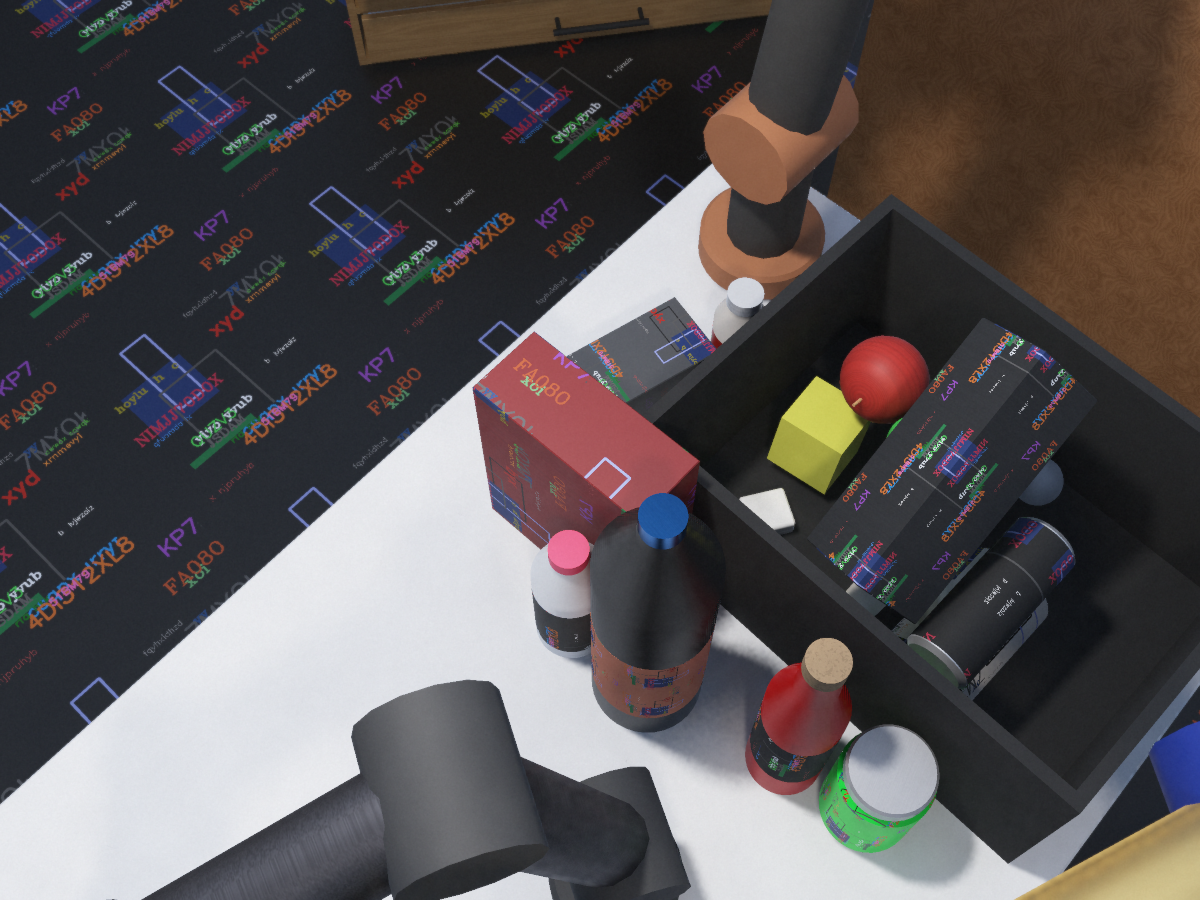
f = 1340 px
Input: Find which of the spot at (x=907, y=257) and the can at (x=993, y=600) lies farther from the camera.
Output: the spot at (x=907, y=257)
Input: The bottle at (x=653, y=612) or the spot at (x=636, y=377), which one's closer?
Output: the bottle at (x=653, y=612)
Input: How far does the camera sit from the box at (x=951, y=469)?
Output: 903mm
